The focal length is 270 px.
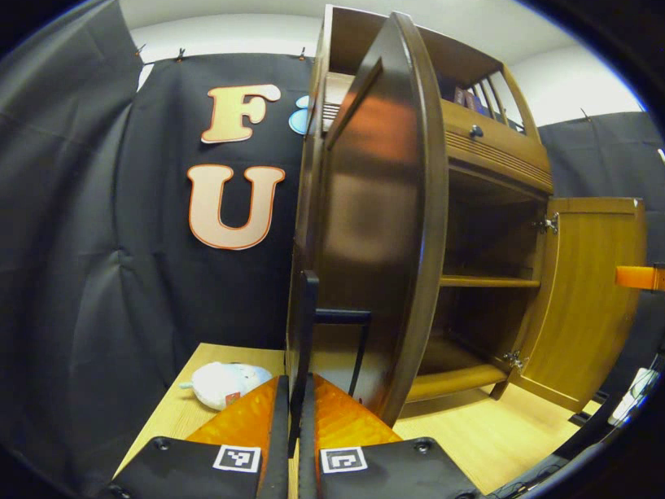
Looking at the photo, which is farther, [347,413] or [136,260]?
[136,260]

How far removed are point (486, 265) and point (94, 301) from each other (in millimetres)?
1217

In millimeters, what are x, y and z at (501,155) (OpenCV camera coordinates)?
(365, -225, 432)

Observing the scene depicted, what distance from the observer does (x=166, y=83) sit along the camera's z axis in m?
0.707

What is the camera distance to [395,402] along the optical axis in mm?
117

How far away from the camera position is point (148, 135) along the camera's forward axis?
704 mm

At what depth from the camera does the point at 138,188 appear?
70.0cm

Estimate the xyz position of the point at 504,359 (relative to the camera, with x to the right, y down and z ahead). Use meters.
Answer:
(0.472, 0.321, 0.525)

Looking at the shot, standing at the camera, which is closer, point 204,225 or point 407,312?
point 407,312

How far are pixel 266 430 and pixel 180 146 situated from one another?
0.993 meters

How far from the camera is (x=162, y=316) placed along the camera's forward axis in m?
0.769

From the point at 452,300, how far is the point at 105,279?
45.41 inches

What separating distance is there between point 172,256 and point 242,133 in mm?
552

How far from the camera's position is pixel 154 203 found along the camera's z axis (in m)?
0.748

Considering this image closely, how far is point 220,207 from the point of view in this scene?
2.576 ft

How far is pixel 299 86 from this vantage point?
2.794ft

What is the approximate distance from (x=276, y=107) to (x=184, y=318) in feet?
3.123

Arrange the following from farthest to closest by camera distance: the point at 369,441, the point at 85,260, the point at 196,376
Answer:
1. the point at 85,260
2. the point at 196,376
3. the point at 369,441

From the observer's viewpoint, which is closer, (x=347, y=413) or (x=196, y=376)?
(x=347, y=413)

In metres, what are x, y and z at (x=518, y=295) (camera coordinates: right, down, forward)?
(0.495, 0.130, 0.545)

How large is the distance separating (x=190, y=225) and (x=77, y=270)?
423mm

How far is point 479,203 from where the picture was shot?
2.428 feet

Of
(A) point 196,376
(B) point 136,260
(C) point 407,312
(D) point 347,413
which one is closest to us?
(D) point 347,413
